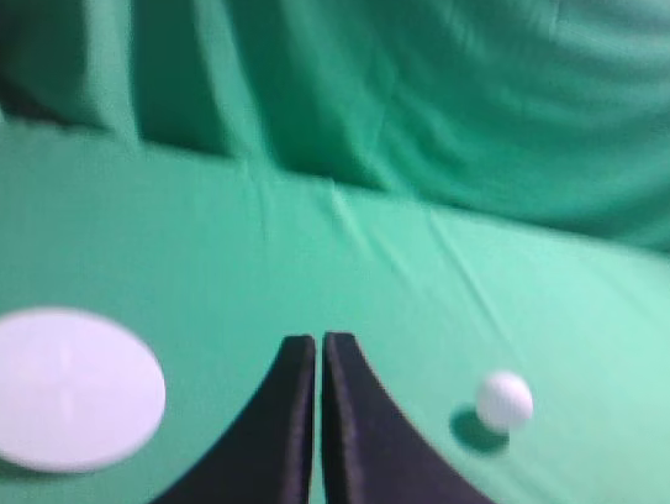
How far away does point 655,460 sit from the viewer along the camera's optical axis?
481 millimetres

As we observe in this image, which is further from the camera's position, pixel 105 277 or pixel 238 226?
pixel 238 226

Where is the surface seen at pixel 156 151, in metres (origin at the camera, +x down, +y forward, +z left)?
(-0.115, 0.685, 0.205)

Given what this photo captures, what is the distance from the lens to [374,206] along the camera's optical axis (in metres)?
0.74

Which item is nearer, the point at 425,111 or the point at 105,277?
the point at 105,277

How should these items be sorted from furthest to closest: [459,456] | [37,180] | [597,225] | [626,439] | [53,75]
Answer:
[597,225]
[53,75]
[37,180]
[626,439]
[459,456]

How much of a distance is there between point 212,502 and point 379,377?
0.40 m

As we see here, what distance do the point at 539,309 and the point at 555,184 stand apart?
0.855 feet

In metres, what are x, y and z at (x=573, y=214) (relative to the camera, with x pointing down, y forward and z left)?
(-0.053, 0.867, -0.333)

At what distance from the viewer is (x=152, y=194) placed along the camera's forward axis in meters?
0.59

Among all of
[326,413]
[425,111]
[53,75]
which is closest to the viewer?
[326,413]

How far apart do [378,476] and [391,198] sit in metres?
0.74

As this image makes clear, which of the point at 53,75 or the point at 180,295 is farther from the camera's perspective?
the point at 53,75

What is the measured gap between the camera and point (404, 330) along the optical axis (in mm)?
526

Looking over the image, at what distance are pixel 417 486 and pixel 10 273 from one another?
0.43 meters

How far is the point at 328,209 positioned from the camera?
0.70 m

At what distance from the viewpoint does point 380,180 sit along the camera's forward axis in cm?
79.0

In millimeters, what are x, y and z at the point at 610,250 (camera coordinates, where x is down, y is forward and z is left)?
(-4, 874, -385)

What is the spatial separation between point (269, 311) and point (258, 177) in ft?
0.88

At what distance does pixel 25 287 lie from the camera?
0.42 m

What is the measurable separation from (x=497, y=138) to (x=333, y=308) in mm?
386

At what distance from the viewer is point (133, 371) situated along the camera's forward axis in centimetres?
37.9

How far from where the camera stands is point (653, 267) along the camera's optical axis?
86.5 centimetres
